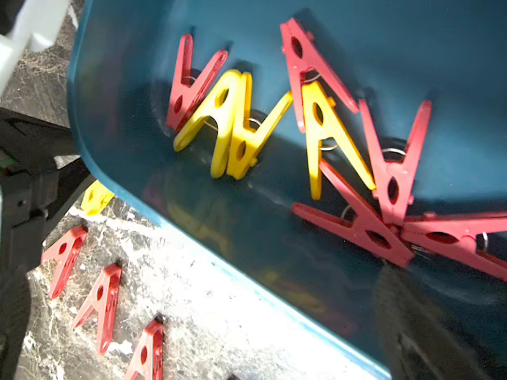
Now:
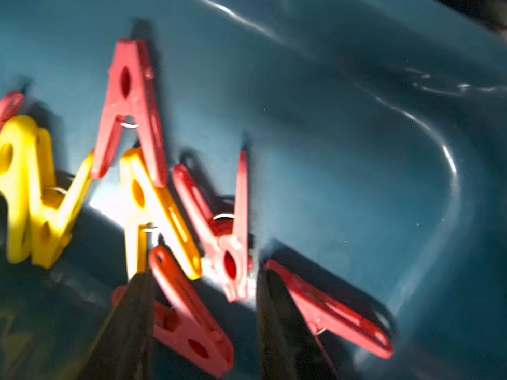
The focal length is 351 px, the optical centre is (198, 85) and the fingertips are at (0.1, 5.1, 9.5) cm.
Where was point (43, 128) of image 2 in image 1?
[248, 74]
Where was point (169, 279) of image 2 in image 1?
[348, 185]
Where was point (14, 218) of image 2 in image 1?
[221, 138]
